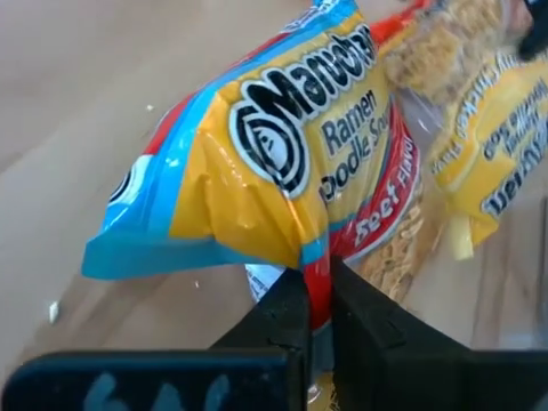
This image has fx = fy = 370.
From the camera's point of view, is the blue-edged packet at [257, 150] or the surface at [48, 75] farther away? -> surface at [48, 75]
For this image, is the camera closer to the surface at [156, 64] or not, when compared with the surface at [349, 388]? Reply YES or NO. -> NO
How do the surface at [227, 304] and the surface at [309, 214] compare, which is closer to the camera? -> surface at [309, 214]
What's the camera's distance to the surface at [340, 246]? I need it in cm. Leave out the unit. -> 10.1
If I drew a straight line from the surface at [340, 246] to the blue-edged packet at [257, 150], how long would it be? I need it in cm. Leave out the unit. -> 3.9
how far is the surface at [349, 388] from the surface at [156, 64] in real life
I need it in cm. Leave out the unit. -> 13.1
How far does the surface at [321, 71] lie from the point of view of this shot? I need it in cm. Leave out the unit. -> 10.3
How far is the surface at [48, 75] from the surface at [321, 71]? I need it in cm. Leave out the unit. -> 9.0
